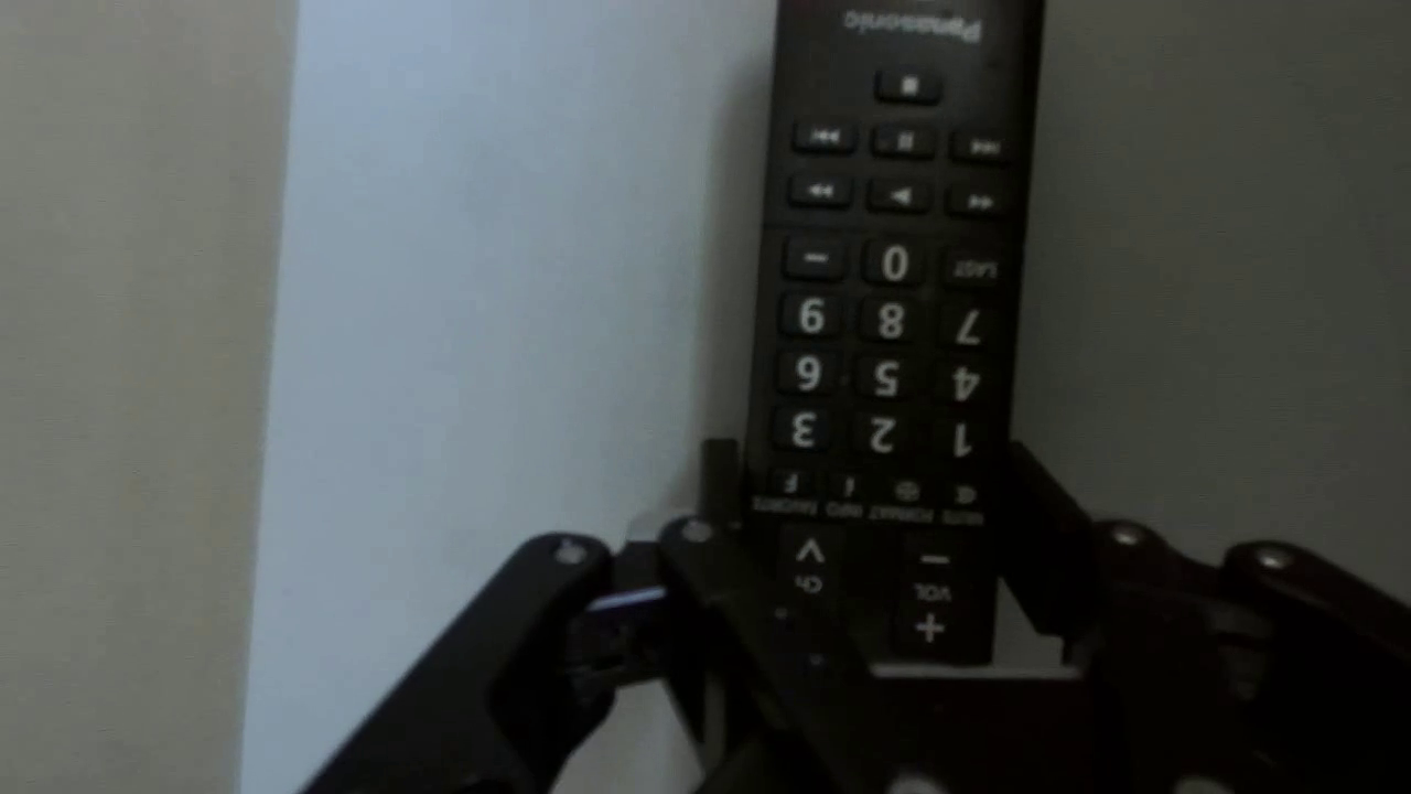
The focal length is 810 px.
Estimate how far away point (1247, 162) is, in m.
0.169
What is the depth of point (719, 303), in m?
0.172
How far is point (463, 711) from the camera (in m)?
0.086
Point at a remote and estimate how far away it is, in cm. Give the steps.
Position in the image: (904, 73)
Opposite edges: (757, 314), (1015, 334)
Size in pixels = sqrt((1015 - 757)^2 + (334 - 314)^2) = 259 px
Real size ≈ 4.8 cm
Distance from the camera = focal length * real size / size in pixels = 810 * 4.8 / 259 = 15.0 cm
